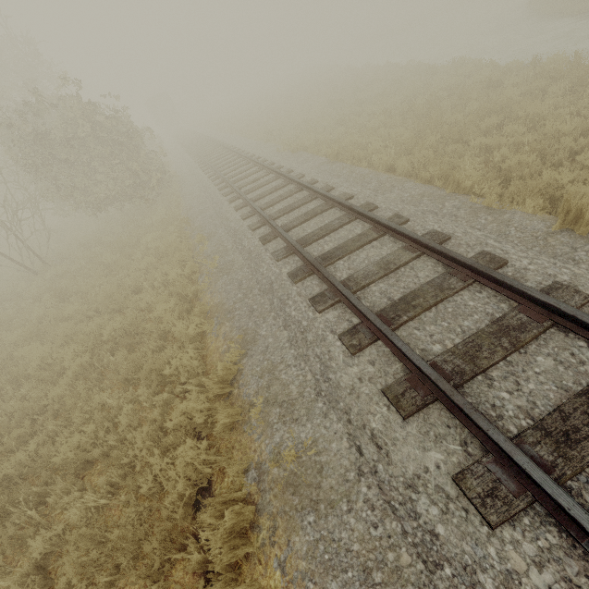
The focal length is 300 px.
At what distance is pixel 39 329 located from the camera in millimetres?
8301

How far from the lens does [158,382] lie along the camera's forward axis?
5503 millimetres

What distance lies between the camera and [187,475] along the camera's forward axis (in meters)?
3.87

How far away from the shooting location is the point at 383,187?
7390 mm

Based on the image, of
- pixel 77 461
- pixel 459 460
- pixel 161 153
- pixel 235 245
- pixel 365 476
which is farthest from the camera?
pixel 161 153

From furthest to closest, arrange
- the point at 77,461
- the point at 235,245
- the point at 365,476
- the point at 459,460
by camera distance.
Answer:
the point at 235,245 → the point at 77,461 → the point at 365,476 → the point at 459,460

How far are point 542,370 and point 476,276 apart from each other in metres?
1.43

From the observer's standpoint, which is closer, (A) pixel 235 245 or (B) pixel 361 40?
(A) pixel 235 245

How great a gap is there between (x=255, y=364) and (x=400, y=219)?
3798mm

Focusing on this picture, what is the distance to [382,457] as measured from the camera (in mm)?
2866

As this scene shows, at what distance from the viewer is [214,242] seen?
27.6 ft

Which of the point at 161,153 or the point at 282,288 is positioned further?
the point at 161,153

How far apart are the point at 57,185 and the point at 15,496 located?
13.0 meters

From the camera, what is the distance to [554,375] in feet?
9.25

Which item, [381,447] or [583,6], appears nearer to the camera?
[381,447]

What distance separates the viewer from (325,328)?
429 cm

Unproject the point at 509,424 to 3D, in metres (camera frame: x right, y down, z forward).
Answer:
(1.93, 1.17, 2.65)

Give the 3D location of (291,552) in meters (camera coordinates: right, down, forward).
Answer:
(-0.02, 2.36, 2.71)

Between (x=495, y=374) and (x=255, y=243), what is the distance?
5.47 metres

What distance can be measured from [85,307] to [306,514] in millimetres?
8474

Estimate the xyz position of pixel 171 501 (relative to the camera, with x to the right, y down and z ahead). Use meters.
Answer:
(-1.49, 2.51, 3.58)

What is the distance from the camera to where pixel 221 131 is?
25.7 meters
